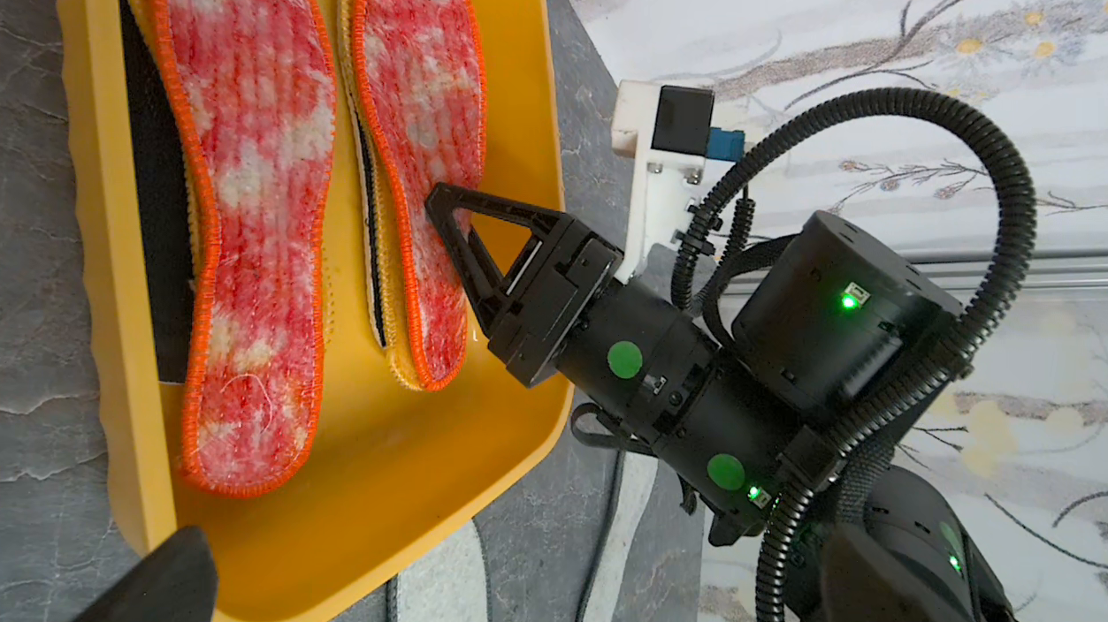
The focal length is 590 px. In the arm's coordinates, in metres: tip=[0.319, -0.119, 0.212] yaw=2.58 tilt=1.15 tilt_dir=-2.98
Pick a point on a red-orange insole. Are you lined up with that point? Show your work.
Red-orange insole: at (241, 39)
Going straight down, the gripper lands at: (15, 449)
Error right in the picture ≈ 0.041 m
Error up in the picture ≈ 0.144 m
Picture right, in the arm's axes = (cos(yaw), sin(yaw)) = (cos(2.58), sin(2.58)) = (-0.846, 0.533)
Picture up, in the arm's axes = (-sin(yaw), cos(yaw)) = (-0.533, -0.846)
Move = error right × picture right + error up × picture up = 0.041 × (-0.846, 0.533) + 0.144 × (-0.533, -0.846) = (-0.111, -0.100) m
New position = tip + move = (0.319, -0.119) + (-0.111, -0.100) = (0.208, -0.219) m
Distance to move = √((-0.111)² + (-0.100)²) = 0.149 m
Lined up (within 0.02 m)? 0.149 ≥ 0.02, so no
